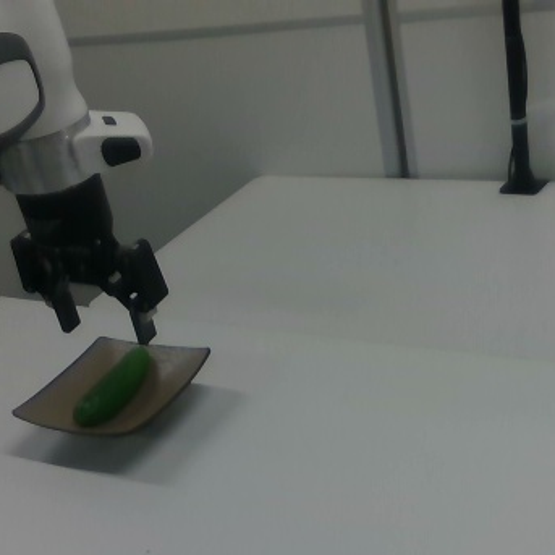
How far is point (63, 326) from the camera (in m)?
0.962
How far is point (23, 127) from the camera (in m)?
0.750
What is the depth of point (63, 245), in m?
0.857
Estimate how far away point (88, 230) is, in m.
0.857
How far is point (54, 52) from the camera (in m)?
0.775
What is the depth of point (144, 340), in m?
0.927
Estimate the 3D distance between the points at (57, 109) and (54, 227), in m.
0.103
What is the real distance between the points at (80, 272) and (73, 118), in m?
0.151
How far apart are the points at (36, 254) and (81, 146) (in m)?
0.151
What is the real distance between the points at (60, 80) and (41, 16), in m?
0.050
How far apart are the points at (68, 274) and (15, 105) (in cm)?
21.0
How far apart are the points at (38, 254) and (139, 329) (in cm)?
12.0
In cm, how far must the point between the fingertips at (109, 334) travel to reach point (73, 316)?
4.5
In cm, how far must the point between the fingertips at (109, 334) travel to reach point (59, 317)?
5.2
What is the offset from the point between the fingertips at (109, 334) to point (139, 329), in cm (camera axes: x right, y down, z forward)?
3.7, -0.2, -3.9
